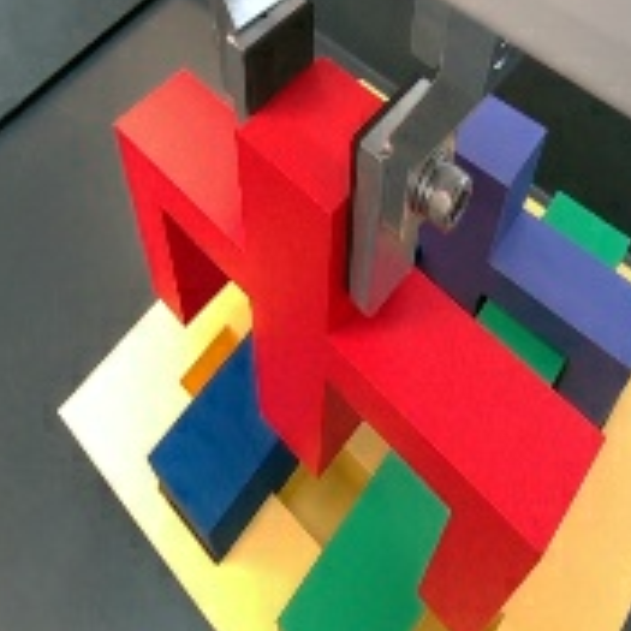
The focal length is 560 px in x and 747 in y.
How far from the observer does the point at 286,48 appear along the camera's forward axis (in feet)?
0.46

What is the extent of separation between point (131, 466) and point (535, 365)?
0.18 meters

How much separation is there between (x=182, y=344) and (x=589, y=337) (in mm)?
181

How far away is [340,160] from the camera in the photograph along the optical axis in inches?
5.27

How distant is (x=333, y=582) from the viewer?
0.659ft

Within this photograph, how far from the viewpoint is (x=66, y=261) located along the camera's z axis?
1.216 ft

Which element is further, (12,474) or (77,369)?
(77,369)

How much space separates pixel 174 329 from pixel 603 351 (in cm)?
19.2

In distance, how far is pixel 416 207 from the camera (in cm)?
12.4

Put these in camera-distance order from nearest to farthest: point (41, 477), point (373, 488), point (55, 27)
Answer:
point (373, 488) → point (41, 477) → point (55, 27)

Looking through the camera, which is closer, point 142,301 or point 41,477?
point 41,477

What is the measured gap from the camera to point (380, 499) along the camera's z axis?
213 mm

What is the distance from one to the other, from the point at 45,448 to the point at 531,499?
10.86 inches

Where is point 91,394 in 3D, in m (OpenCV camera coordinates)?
(-0.108, 0.029, 0.266)

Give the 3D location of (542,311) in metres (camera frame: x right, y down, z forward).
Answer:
(0.092, -0.001, 0.232)

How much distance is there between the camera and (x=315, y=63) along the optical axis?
5.90 inches

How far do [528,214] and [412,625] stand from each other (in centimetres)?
14.0

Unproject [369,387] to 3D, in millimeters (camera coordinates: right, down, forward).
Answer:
(14, 14, 148)

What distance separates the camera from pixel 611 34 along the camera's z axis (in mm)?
65

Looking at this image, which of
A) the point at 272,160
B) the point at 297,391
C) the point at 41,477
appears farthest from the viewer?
the point at 41,477

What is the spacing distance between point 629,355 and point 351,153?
15.2cm

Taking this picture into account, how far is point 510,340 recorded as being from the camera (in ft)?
0.79

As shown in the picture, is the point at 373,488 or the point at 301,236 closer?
the point at 301,236
